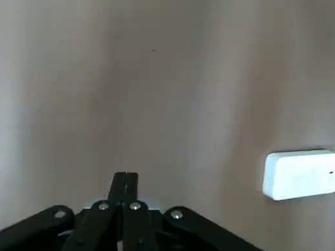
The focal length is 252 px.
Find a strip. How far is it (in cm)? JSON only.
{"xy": [302, 174], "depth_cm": 49.9}
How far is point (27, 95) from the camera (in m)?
0.341
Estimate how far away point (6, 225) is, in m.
0.350
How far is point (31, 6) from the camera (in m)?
0.330
